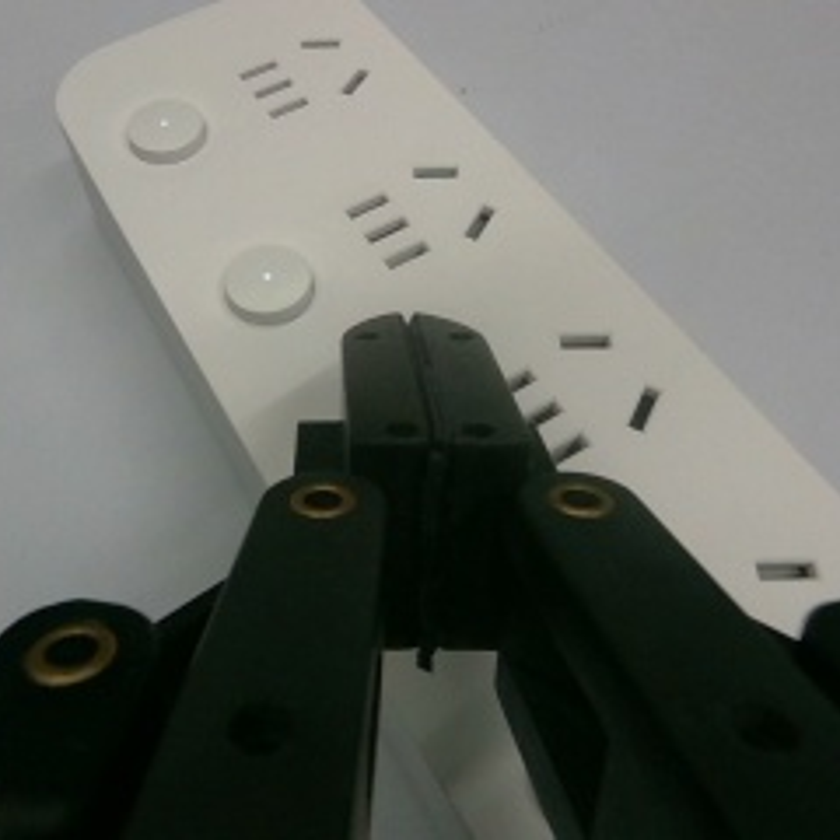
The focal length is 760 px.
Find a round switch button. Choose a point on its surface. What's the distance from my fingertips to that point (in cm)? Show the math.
Where the fingertips would meet: pixel (425, 433), depth: about 11.2 cm
Round switch button: pixel (264, 281), depth: about 12.2 cm
Forward = object depth - fingertip depth = 12.2 - 11.2 = 1.0 cm
Right of the fingertips: about -2.5 cm
Down from the fingertips: about -2.4 cm
Distance = sqrt(forward^2 + right^2 + down^2) = sqrt(1.0^2 + (-2.5)^2 + (-2.4)^2) = 3.6 cm
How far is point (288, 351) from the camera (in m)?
0.12
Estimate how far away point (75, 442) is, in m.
0.15
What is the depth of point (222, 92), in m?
0.15
